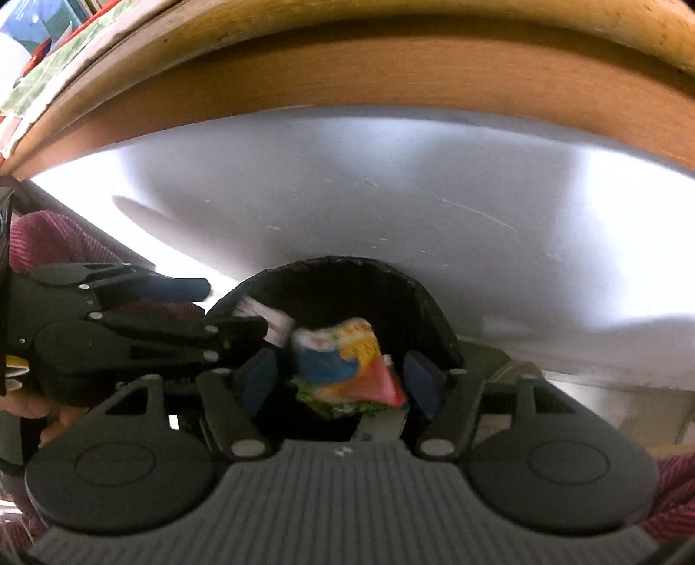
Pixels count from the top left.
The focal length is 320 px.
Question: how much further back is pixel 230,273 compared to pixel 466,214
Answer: 0.326 metres

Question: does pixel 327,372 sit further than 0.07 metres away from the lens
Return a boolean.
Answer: true

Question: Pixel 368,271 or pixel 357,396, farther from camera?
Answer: pixel 368,271

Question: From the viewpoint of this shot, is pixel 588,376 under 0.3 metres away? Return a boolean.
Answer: false

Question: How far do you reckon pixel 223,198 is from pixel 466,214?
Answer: 0.205 metres

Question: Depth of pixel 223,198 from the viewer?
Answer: 0.272 metres

